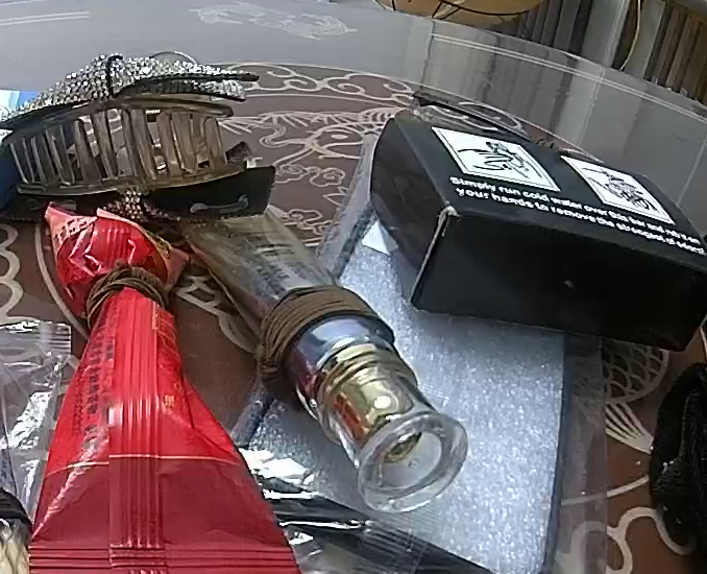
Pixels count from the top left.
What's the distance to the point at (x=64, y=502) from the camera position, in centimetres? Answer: Somewhere near 10 cm.
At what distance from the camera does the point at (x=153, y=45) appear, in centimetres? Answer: It's 39 cm away.
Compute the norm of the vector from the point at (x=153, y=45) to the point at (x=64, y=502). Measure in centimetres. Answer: ~36 cm
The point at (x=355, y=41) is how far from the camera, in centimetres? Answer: Somewhere near 47 cm.
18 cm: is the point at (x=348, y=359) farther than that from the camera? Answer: no
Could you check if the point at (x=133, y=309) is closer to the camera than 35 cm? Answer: yes
